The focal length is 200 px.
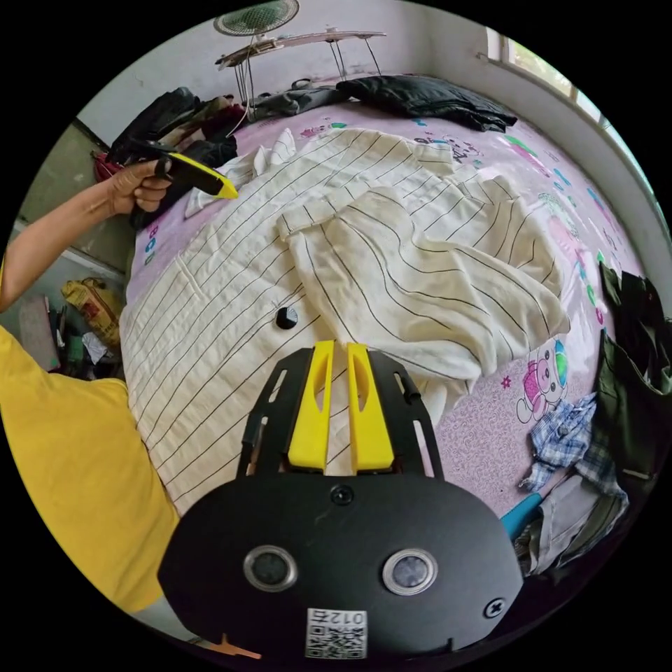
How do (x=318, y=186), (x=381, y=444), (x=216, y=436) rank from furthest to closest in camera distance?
(x=318, y=186) → (x=216, y=436) → (x=381, y=444)

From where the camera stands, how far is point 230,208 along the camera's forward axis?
223 mm

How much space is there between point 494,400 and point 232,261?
338mm

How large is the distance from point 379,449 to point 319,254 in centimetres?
17.7

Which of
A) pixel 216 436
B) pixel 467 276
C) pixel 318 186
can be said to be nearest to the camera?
pixel 467 276

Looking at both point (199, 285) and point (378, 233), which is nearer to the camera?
point (378, 233)

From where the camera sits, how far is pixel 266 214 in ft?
0.718

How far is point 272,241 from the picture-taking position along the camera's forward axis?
212 millimetres

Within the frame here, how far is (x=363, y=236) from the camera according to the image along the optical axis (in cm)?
16.3

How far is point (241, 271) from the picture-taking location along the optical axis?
0.212 meters

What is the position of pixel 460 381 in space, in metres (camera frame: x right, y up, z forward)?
(0.096, -0.031, 0.132)

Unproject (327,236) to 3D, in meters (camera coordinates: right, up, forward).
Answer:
(-0.011, 0.108, 0.184)

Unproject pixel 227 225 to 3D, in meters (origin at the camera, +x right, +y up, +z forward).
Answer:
(-0.155, 0.164, 0.221)

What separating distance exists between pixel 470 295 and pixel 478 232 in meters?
0.117

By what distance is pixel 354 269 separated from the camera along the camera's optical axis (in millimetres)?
165

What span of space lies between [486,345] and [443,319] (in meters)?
0.040

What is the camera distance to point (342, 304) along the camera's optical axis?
164mm

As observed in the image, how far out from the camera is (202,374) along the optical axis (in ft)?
0.600

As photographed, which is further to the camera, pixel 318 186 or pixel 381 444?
pixel 318 186

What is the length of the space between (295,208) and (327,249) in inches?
3.31

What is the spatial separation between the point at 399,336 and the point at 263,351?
12.4 centimetres

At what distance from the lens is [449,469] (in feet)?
0.491
